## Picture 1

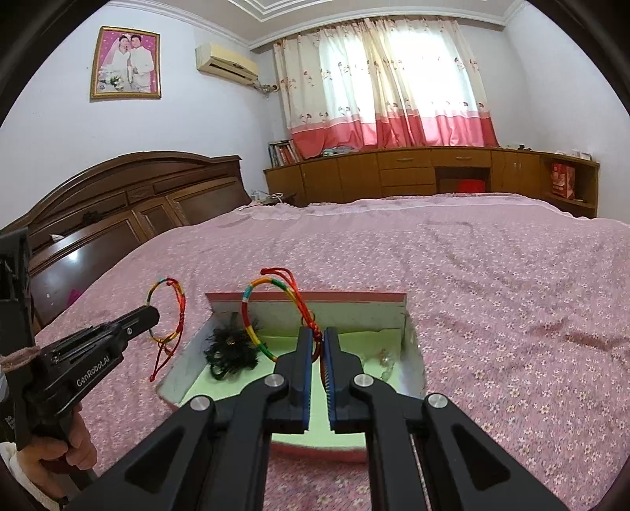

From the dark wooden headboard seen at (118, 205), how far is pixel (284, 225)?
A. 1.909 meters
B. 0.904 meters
B

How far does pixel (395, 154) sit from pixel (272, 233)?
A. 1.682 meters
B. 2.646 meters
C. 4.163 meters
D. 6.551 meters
A

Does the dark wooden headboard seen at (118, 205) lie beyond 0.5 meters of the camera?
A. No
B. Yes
B

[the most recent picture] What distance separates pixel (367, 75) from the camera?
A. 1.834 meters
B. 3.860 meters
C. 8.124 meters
A

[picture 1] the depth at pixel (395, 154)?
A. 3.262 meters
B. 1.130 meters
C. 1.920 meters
C

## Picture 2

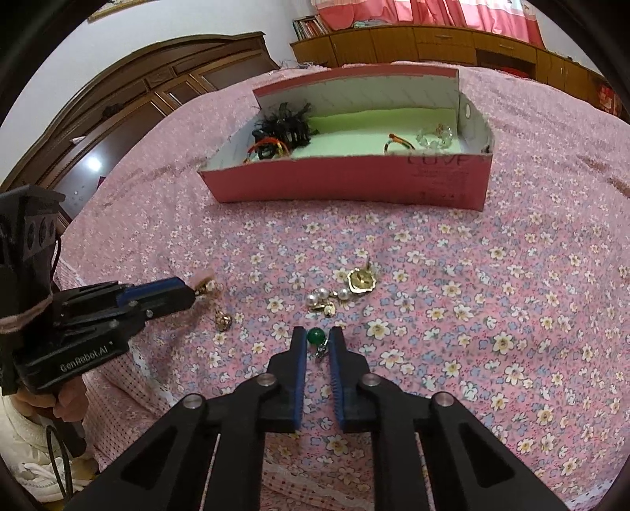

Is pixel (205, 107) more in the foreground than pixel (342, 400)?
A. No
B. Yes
A

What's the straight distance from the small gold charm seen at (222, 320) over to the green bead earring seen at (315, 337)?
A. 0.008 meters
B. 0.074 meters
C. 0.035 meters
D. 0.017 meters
B

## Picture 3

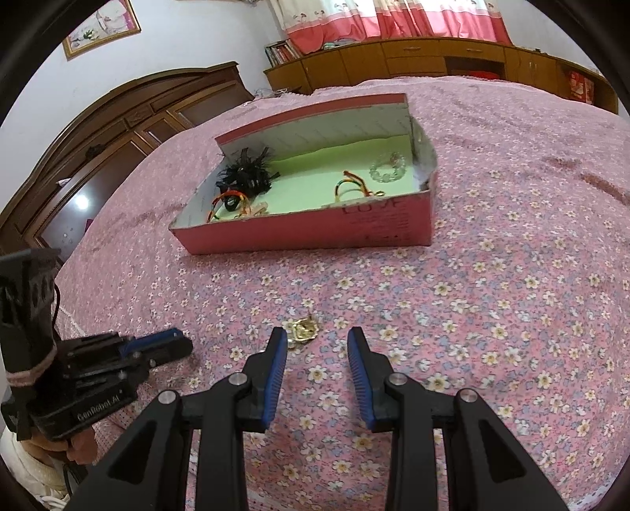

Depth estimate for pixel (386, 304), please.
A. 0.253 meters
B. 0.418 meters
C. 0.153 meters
C

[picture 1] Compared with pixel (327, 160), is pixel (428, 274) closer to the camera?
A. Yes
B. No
A

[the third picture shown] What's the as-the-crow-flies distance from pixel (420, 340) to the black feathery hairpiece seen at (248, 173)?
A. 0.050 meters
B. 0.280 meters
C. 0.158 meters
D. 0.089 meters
B

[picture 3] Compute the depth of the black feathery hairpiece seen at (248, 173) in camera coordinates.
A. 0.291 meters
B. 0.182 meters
A

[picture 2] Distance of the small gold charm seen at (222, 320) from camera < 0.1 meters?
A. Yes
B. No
B

